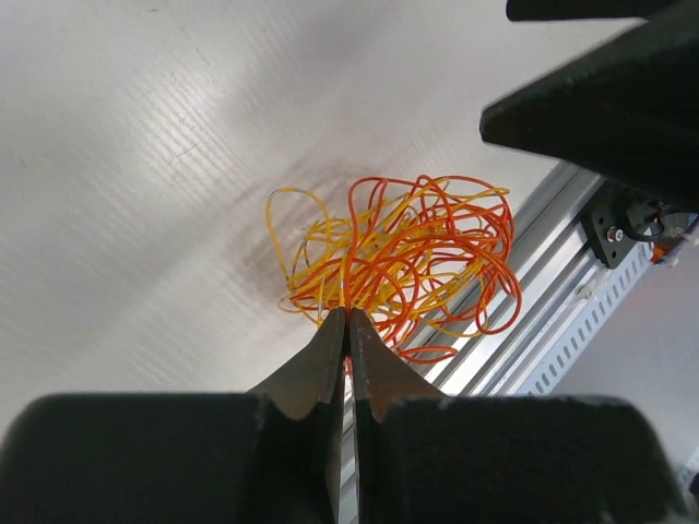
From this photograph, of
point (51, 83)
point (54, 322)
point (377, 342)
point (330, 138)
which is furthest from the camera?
point (330, 138)

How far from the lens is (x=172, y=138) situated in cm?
19.8

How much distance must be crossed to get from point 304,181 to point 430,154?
0.279 feet

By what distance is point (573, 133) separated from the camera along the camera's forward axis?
0.380ft

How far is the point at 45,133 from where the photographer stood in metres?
0.18

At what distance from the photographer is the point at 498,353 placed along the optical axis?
332mm

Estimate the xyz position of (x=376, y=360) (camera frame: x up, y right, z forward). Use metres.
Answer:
(-0.020, 0.008, 0.095)

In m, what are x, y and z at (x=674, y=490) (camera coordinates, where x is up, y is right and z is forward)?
(-0.015, 0.023, 0.028)

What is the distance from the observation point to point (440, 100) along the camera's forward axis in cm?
25.6

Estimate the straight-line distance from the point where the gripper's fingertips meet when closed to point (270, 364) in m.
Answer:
0.11

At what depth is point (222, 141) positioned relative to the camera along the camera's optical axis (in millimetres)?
207

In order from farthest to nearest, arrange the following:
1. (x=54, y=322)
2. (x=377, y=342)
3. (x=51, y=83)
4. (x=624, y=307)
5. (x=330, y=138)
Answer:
1. (x=624, y=307)
2. (x=330, y=138)
3. (x=54, y=322)
4. (x=51, y=83)
5. (x=377, y=342)

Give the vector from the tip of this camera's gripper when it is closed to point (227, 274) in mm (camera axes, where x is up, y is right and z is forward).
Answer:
(16, -56, 75)

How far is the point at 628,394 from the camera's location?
43.4cm

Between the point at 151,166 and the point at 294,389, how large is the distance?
0.16m

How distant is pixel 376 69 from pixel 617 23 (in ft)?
0.72

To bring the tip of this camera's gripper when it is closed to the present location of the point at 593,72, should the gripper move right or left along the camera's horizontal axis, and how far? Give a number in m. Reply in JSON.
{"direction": "right", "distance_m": 0.064}

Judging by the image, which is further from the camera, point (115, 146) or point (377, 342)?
point (115, 146)

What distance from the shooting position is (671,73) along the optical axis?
0.09 meters

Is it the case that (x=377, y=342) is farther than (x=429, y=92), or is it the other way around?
(x=429, y=92)

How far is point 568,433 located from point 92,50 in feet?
0.71

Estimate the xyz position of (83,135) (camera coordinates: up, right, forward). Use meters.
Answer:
(0.058, -0.108, 0.183)

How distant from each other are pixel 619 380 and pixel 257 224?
1.338 ft

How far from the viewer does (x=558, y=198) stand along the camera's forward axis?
328 mm

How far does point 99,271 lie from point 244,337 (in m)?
0.08

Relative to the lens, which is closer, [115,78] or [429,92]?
[115,78]

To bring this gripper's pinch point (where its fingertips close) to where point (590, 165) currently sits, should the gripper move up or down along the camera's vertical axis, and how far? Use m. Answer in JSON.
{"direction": "up", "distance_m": 0.048}
